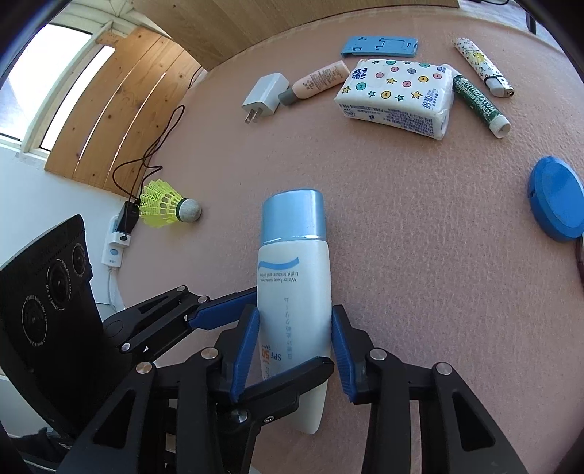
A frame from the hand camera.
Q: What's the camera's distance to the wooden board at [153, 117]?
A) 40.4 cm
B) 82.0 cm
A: A) 40.4 cm
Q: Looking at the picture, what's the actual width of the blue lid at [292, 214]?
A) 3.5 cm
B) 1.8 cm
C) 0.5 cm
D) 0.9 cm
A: A) 3.5 cm
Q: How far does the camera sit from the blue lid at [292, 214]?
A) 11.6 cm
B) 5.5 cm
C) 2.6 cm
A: A) 11.6 cm
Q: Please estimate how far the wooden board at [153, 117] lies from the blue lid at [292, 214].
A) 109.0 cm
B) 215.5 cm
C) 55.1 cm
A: C) 55.1 cm
